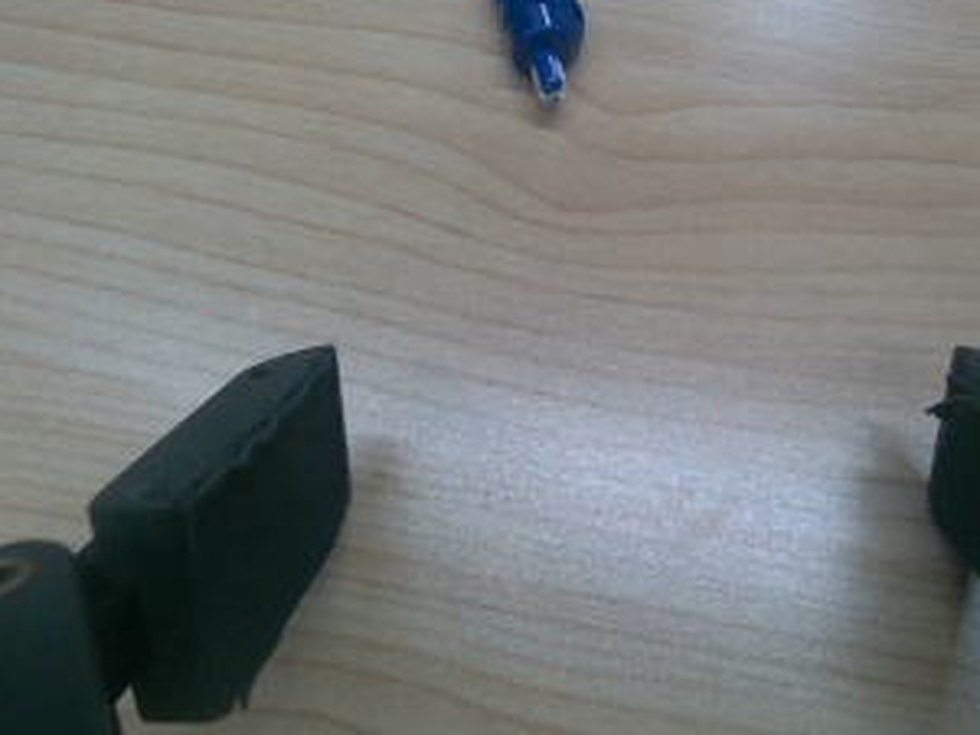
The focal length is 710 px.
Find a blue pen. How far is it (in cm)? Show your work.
Position in the image: (540, 11)
Edge pixels: (506, 31), (582, 12)
Apparent span = sqrt((582 - 506)^2 + (31 - 12)^2) = 78 px
True span: about 1.5 cm
Distance = focal length * true span / apparent span = 710 * 1.5 / 78 = 13.7 cm
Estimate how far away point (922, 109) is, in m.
0.14
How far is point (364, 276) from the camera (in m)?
0.12
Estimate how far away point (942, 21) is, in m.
0.15
